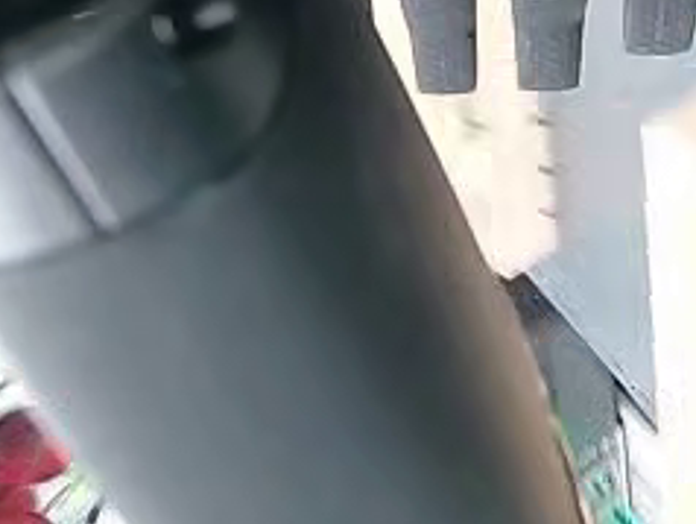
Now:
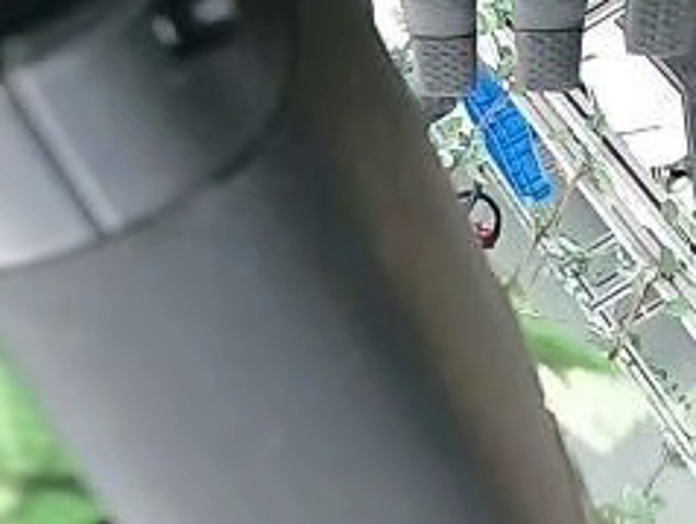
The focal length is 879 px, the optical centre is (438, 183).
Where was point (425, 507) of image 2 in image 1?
moved
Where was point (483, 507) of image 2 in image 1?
on the gripper
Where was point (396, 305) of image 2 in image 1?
on the gripper
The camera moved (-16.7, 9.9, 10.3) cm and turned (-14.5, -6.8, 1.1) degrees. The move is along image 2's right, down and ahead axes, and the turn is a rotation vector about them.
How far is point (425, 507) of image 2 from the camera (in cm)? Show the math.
In image 1: it moved, so can't triangulate
Estimated depth ≈ 6.3 cm
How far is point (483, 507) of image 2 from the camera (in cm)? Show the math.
In image 1: it moves with the camera, so can't triangulate
Estimated depth ≈ 6.7 cm
